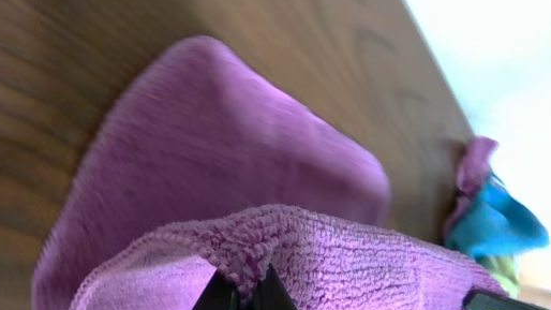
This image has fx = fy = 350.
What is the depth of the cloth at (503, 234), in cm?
49.0
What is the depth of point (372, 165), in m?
0.345
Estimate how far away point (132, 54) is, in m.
0.168
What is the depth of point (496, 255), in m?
0.521
